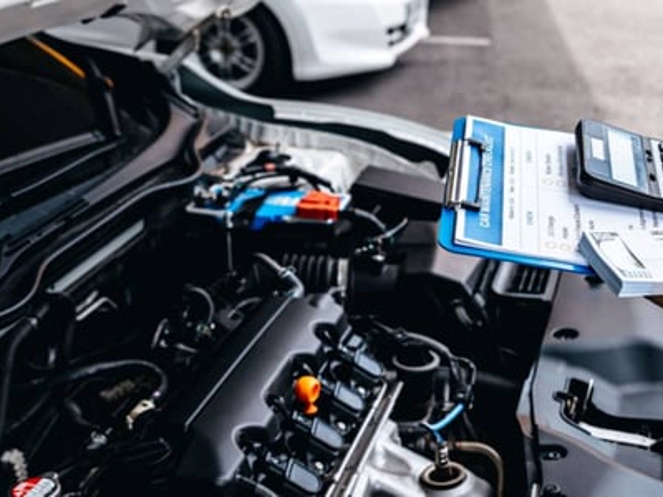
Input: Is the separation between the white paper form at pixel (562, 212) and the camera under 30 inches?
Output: no
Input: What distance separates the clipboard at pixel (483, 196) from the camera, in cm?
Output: around 118.9 centimetres
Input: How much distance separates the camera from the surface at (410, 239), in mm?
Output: around 1505 millimetres
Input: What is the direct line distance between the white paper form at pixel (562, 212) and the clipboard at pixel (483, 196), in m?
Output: around 0.067 metres
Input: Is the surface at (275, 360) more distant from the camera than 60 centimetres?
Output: yes
